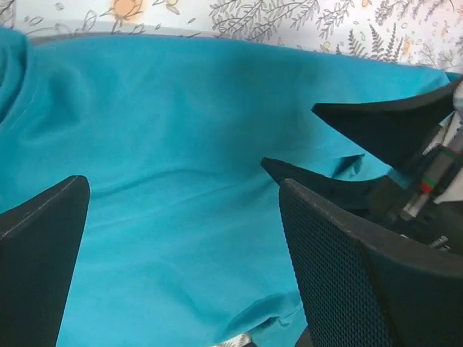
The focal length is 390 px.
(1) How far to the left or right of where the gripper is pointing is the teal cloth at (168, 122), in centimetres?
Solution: left by 1.0
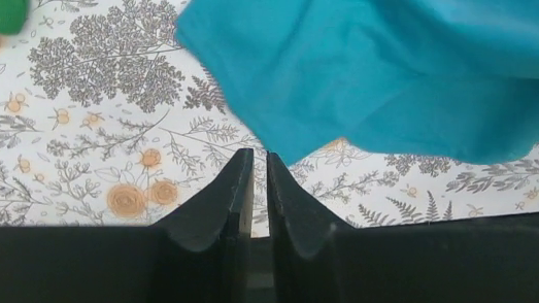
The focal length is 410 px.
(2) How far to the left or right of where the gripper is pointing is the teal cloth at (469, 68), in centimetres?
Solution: right by 18.5
